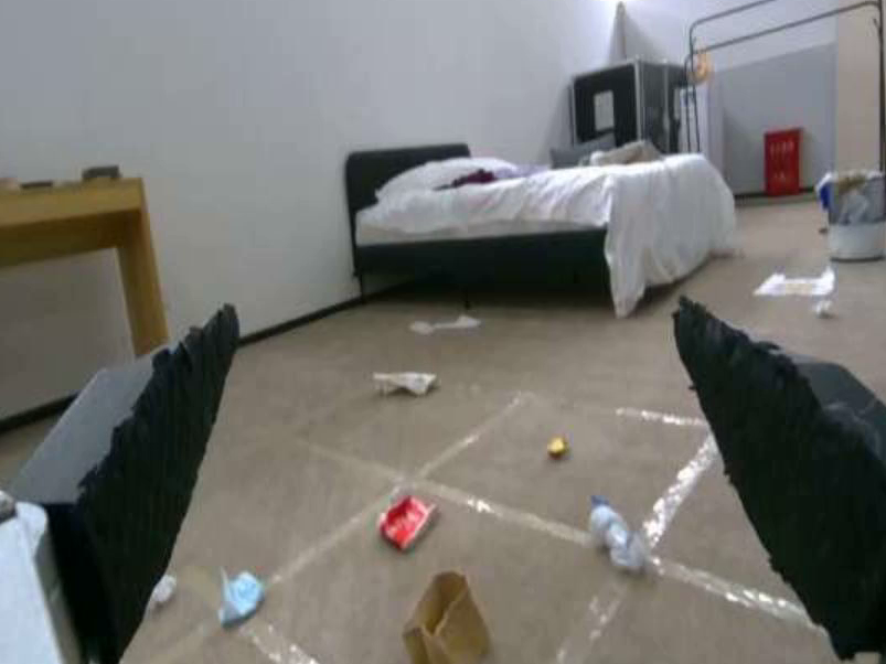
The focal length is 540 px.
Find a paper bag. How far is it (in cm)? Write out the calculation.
Pixel: (448, 627)
Opposite edges: (404, 644), (480, 613)
Span in pixels = √((480 - 404)² + (644 - 613)²) = 82 px
Physical span ≈ 13.2 cm
Depth = focal length × physical span / span in pixels = 540 × 13.2 / 82 = 86.9 cm
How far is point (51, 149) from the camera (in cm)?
249.1
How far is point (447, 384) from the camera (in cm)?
207.9
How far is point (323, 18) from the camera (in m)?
3.607
